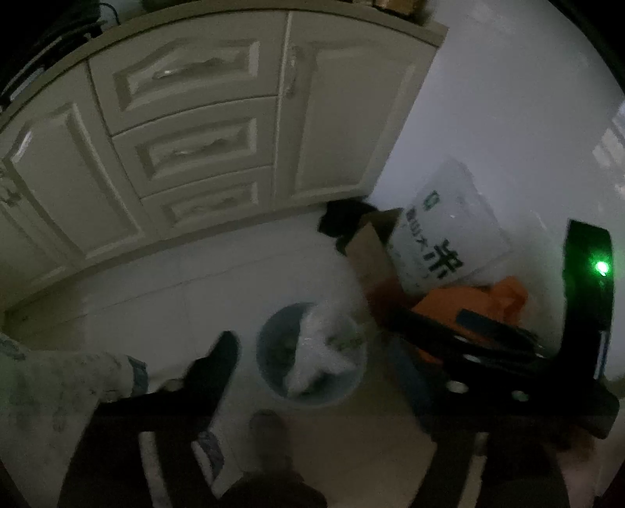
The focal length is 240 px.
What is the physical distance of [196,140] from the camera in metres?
0.409

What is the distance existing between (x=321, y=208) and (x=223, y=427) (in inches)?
30.10

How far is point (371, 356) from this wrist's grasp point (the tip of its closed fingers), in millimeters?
613

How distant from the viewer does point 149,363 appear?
555 millimetres

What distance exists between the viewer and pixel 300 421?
0.582m

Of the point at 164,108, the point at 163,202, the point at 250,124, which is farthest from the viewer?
the point at 163,202

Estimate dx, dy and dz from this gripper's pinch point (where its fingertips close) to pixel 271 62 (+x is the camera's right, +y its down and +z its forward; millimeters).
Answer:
(-72, -402, 184)

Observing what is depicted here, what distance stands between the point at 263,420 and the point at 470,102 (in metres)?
0.900

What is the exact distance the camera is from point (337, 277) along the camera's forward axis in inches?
29.91

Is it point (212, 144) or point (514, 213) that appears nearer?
point (514, 213)

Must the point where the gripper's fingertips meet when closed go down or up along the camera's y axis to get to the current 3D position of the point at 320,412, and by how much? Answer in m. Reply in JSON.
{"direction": "down", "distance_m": 0.344}

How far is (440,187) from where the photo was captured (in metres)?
0.460

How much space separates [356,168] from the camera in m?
0.664

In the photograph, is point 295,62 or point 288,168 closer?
point 295,62

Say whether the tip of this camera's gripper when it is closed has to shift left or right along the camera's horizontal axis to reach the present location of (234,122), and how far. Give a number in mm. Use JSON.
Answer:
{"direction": "left", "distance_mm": 153}

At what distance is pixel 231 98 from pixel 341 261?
22.34 inches

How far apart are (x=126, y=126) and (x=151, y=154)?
0.092 meters

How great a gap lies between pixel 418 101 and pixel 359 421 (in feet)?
2.819

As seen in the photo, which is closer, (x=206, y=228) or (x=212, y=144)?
(x=212, y=144)

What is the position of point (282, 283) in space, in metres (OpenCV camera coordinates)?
(-0.089, 0.031, 0.723)

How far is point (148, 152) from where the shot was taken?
14.69 inches

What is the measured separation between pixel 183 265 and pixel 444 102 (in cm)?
83.8

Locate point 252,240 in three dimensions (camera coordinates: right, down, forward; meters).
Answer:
(-0.190, -0.100, 0.768)

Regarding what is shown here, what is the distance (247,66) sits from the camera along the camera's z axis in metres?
0.306

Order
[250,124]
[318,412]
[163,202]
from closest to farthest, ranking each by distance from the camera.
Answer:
[250,124]
[163,202]
[318,412]

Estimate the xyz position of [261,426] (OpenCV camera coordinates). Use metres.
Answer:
(-0.136, 0.410, 0.561)

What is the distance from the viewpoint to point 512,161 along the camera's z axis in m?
0.318
